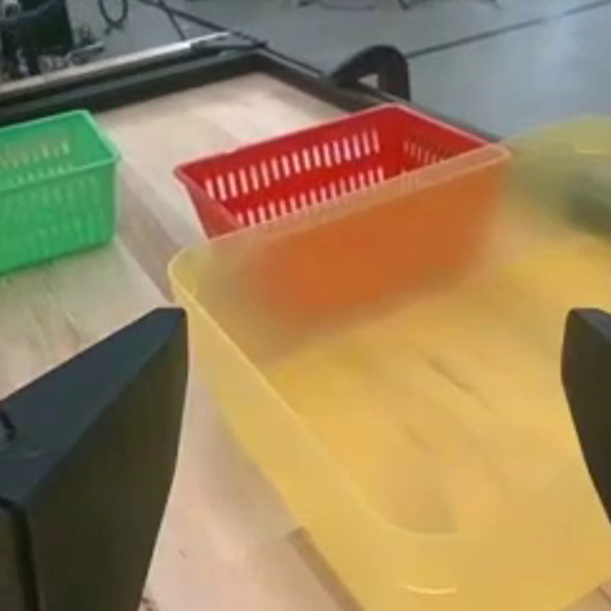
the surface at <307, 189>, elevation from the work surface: 2.1 cm.
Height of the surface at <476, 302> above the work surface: 0.0 cm.
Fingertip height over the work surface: 17.1 cm.
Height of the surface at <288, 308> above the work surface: 2.2 cm.
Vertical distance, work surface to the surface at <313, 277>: 3.3 cm.
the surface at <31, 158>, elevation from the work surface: 2.8 cm.
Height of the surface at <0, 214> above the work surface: 3.7 cm.
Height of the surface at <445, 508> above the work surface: 0.0 cm.
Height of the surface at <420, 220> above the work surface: 4.1 cm.
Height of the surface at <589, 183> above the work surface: 3.1 cm.
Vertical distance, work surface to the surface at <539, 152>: 5.5 cm.
